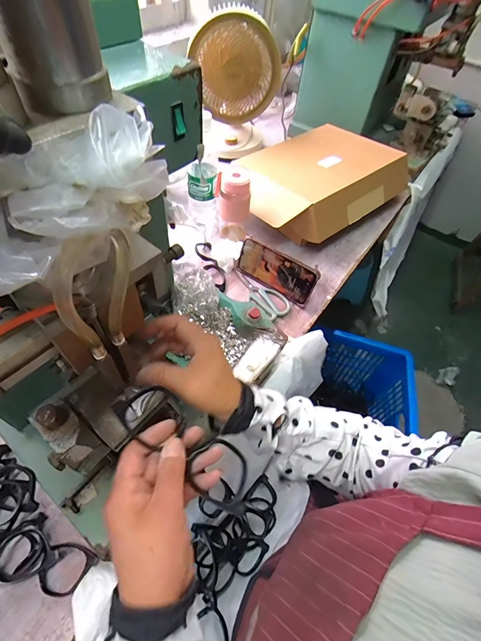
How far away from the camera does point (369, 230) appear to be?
789 mm

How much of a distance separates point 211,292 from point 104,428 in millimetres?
288

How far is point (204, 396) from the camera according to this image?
300 mm

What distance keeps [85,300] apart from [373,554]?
270mm

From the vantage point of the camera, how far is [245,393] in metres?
0.328

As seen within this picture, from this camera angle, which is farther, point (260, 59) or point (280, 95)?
point (280, 95)

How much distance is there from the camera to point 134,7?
0.913ft

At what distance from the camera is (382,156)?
2.806ft

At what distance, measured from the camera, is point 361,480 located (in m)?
0.354

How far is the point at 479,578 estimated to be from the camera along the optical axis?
7.67 inches

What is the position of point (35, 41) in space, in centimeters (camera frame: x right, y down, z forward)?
(-8.0, -11.0, 12.5)

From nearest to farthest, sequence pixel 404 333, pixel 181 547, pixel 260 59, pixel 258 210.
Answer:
pixel 181 547 < pixel 258 210 < pixel 260 59 < pixel 404 333

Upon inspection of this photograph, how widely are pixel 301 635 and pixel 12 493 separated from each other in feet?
1.223

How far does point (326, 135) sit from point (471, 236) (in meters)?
1.656

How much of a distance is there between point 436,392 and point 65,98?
1577 millimetres

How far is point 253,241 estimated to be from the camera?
24.81 inches

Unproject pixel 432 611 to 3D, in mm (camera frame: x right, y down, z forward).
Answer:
(114, 173, 195)

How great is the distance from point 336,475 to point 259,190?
53.0cm

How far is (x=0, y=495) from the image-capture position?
39.5 centimetres

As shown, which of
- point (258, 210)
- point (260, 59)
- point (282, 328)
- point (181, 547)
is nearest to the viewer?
point (181, 547)

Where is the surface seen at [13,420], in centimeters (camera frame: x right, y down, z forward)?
(-28.5, 12.5, 40.4)

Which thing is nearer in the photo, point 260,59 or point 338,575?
point 338,575

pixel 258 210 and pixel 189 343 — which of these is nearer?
pixel 189 343
